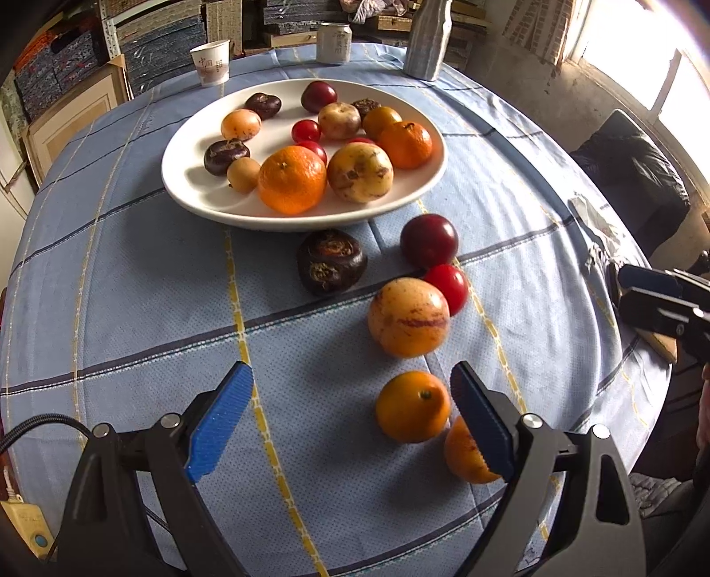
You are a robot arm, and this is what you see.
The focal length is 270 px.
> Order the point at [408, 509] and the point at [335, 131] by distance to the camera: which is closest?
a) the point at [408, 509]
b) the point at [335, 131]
a)
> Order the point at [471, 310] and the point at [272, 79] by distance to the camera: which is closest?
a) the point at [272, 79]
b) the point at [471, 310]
b)
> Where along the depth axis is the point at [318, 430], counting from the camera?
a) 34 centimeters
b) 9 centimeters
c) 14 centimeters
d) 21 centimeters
c)
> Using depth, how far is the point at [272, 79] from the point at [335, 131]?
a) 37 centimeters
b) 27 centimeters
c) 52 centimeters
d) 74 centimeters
b)
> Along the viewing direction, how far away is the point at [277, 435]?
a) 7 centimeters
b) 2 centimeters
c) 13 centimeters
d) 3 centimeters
c)
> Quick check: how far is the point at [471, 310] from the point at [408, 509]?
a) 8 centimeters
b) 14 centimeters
b)
